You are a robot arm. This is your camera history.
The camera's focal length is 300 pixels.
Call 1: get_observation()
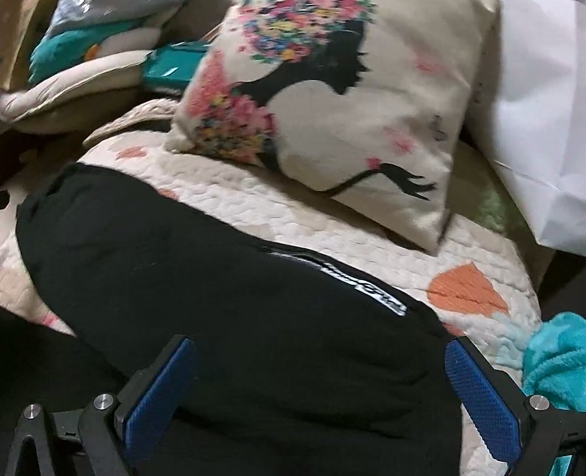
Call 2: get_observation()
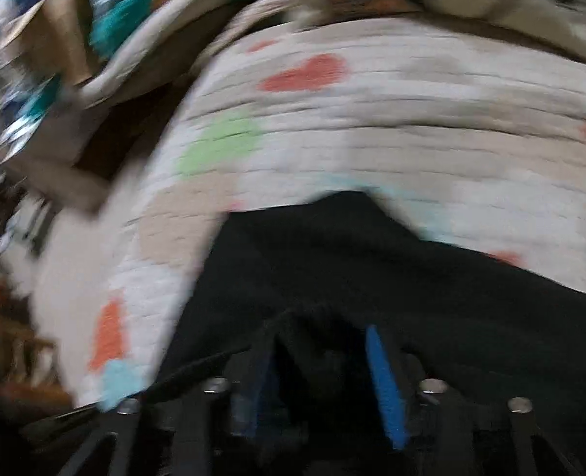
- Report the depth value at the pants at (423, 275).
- 15.0 cm.
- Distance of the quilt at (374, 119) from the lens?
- 21.4 cm.
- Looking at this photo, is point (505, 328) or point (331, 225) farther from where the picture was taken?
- Point (331, 225).
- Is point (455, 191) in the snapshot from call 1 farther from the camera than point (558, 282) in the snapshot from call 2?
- Yep.
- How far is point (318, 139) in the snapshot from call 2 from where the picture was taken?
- 23.2 cm.
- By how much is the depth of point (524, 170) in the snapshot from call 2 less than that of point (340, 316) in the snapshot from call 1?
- 6.6 cm.
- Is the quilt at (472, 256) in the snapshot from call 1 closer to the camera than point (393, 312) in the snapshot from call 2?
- Nope.
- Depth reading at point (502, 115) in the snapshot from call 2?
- 16.5 cm.
